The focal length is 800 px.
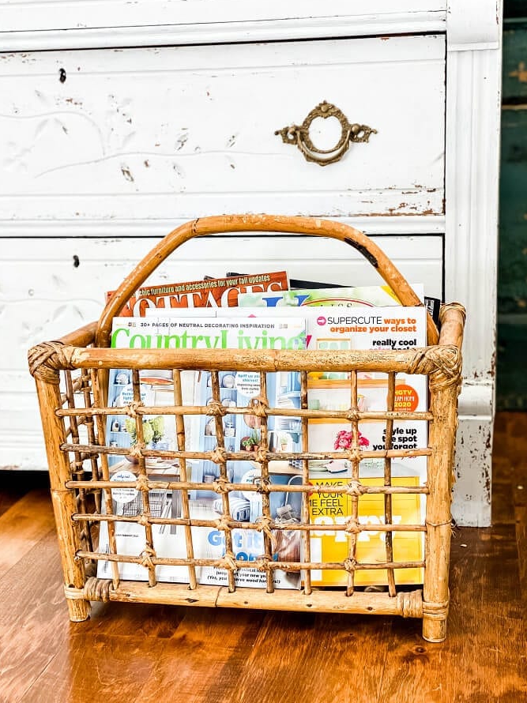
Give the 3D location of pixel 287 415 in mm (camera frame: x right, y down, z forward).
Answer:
(22, 59, 731)

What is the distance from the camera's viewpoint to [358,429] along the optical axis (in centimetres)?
76

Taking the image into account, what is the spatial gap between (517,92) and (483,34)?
53cm

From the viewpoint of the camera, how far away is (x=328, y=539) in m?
0.81

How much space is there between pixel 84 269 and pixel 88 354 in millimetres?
344

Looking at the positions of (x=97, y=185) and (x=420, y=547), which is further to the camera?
(x=97, y=185)

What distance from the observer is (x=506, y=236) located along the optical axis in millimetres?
1459

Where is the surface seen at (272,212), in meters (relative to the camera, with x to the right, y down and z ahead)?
(0.01, -0.18, 1.02)

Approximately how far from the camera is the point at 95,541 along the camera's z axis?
40.0 inches

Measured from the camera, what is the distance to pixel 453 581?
92 cm

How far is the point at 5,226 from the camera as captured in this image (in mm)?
1078

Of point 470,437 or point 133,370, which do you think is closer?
point 133,370

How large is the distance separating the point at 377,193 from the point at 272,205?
131mm

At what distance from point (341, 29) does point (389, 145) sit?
0.48ft

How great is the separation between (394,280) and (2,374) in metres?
0.60

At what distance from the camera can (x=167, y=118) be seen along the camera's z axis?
1.01 meters

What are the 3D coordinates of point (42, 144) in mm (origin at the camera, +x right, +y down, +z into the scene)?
(-289, -270, 1045)

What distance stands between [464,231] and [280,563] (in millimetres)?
469

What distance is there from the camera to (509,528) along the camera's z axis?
104cm

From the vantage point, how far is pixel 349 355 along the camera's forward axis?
72 cm

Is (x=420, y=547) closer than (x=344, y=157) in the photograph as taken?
Yes
